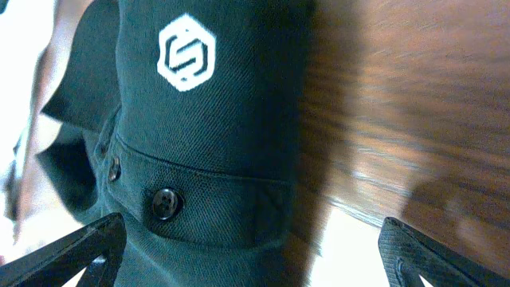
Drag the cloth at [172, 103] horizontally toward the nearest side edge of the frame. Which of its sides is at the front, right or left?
Left
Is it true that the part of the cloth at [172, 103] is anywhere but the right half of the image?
Yes
